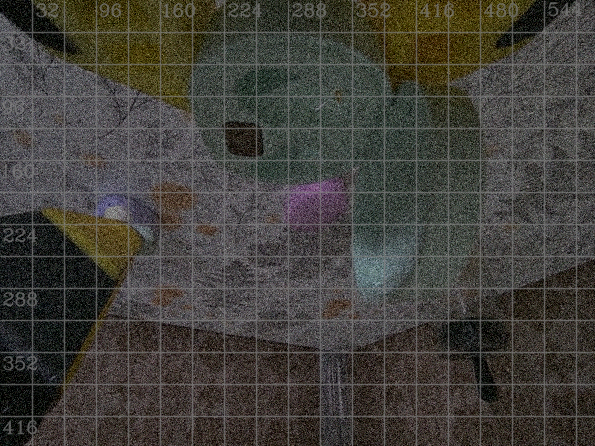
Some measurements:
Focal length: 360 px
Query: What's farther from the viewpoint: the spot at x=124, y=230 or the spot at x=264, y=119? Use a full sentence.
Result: Seen from the camera, of the spot at x=124, y=230 and the spot at x=264, y=119 the further one is the spot at x=124, y=230.
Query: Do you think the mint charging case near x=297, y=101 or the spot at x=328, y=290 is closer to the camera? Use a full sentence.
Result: In this photo, of the mint charging case near x=297, y=101 and the spot at x=328, y=290, the one closer to the camera is the mint charging case near x=297, y=101.
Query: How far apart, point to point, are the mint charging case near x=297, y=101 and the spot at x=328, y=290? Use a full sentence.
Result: Going straight from the mint charging case near x=297, y=101 to the spot at x=328, y=290 covers 42.9 cm.
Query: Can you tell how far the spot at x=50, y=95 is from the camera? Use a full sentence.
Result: The z-distance from the camera to the spot at x=50, y=95 is 22.8 cm.
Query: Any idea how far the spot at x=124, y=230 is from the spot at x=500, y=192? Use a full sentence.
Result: As the crow flies, the spot at x=124, y=230 to the spot at x=500, y=192 is 29.8 cm.
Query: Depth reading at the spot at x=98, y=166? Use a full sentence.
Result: The z-distance from the camera to the spot at x=98, y=166 is 28.3 cm.
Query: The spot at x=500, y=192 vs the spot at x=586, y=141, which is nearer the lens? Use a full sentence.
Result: Comparing the spot at x=500, y=192 and the spot at x=586, y=141, the smaller distance from the camera belongs to the spot at x=586, y=141.
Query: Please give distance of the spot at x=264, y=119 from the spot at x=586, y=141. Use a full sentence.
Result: The spot at x=264, y=119 and the spot at x=586, y=141 sit about 29.0 cm from each other.
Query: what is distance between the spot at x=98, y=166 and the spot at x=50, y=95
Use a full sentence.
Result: The 3D distance between the spot at x=98, y=166 and the spot at x=50, y=95 comes to 6.7 cm.
